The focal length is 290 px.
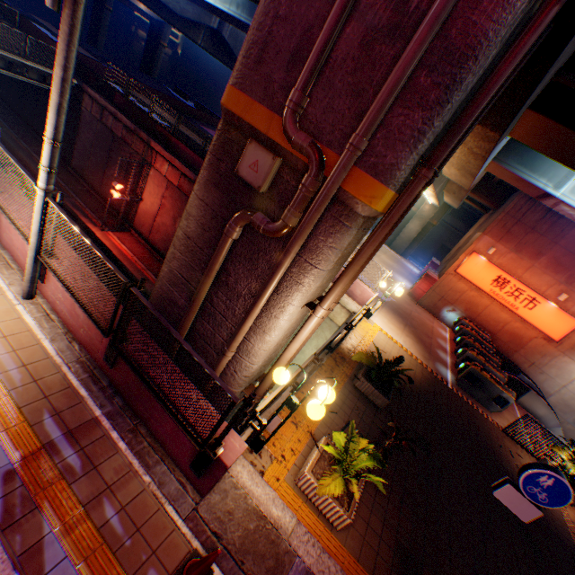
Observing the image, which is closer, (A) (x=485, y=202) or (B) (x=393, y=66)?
(B) (x=393, y=66)

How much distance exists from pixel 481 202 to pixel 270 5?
22436 millimetres

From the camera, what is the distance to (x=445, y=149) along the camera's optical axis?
150 inches

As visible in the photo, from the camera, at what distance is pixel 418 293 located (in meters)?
20.0

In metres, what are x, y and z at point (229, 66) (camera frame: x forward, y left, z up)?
(26.44, 5.33, 20.37)

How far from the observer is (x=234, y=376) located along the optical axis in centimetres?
580

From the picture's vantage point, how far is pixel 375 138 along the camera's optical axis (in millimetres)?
3727

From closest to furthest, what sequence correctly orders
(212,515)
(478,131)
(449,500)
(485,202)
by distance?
(212,515) < (478,131) < (449,500) < (485,202)

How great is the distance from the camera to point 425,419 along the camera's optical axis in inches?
360

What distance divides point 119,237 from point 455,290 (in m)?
22.3

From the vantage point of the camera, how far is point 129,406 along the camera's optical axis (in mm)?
4961

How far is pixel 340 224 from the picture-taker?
4.24 meters

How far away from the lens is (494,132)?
574 centimetres

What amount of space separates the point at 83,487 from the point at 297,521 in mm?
3252

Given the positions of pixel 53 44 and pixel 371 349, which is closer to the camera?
pixel 371 349

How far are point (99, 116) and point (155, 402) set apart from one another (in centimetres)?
2329

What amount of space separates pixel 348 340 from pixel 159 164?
629 inches

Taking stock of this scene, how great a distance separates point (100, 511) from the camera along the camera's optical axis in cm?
378

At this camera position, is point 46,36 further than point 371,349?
Yes

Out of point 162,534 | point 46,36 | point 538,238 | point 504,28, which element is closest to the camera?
point 504,28

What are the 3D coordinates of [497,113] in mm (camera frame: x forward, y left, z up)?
(5289, -3859, 3198)

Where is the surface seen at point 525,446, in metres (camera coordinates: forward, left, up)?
(10.81, -8.94, -5.96)

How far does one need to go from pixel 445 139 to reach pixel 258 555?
20.9 feet
